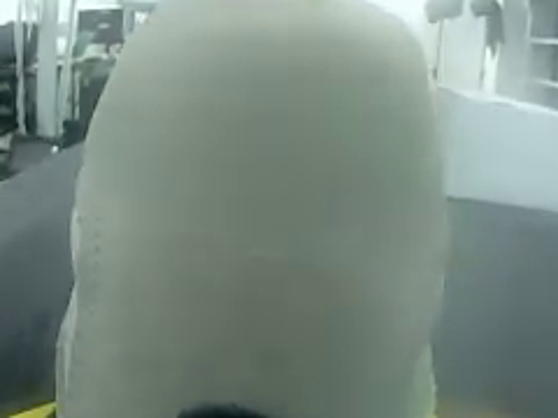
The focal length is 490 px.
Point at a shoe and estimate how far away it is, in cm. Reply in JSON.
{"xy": [254, 258], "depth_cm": 6.3}
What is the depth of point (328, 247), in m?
0.064
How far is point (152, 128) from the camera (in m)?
0.064
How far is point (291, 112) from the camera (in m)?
0.061
